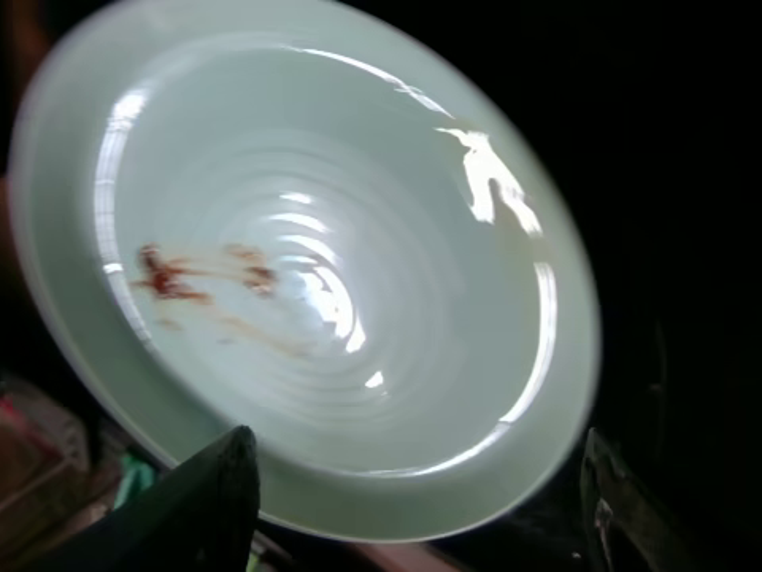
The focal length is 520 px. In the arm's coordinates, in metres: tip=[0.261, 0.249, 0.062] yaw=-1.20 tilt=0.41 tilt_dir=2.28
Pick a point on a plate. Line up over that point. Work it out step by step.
Plate: at (300, 245)
Where the gripper would land: (510, 280)
Error right in the picture ≈ -0.067 m
Error up in the picture ≈ 0.001 m
Picture right, in the arm's axes = (cos(yaw), sin(yaw)) = (cos(-1.20), sin(-1.20)) = (0.362, -0.932)
Picture up, in the arm's axes = (-sin(yaw), cos(yaw)) = (0.932, 0.362)
Move = error right × picture right + error up × picture up = -0.067 × (0.362, -0.932) + 0.001 × (0.932, 0.362) = (-0.023, 0.063) m
Target = tip + move = (0.261, 0.249) + (-0.023, 0.063) = (0.238, 0.312) m
Length of the move = √((-0.023)² + 0.063²) = 0.067 m
Lined up to begin with (within 0.02 m)? 0.067 ≥ 0.02, so no
